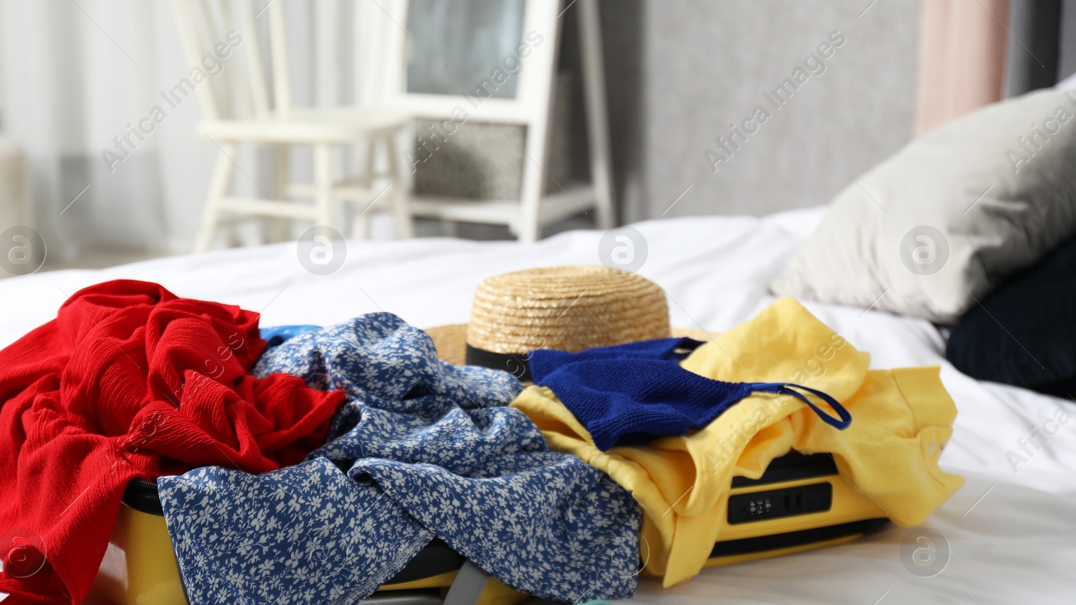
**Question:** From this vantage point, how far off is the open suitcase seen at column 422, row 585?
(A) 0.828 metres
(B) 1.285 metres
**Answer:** (B) 1.285 metres

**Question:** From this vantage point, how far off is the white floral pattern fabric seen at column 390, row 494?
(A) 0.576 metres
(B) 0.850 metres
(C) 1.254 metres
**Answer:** (C) 1.254 metres

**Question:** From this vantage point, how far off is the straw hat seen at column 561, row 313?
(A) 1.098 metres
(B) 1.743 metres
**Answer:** (B) 1.743 metres

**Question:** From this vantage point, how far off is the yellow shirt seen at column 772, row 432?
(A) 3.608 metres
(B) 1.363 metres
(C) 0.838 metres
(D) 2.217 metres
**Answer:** (B) 1.363 metres

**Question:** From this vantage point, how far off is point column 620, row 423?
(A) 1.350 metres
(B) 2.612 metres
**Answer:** (A) 1.350 metres

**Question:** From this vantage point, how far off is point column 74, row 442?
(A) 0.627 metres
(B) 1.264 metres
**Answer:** (B) 1.264 metres

